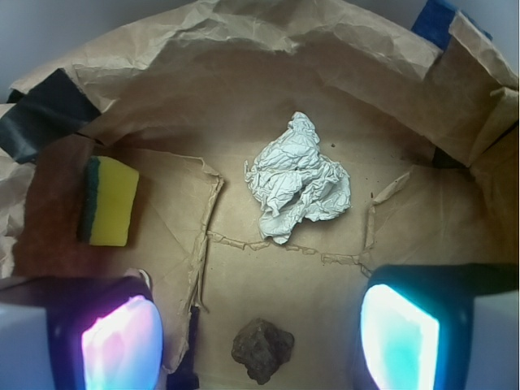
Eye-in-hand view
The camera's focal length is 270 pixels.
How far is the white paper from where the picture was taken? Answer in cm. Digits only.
14.6
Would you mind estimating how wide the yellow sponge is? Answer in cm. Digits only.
2.9
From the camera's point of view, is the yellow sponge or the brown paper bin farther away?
yellow sponge
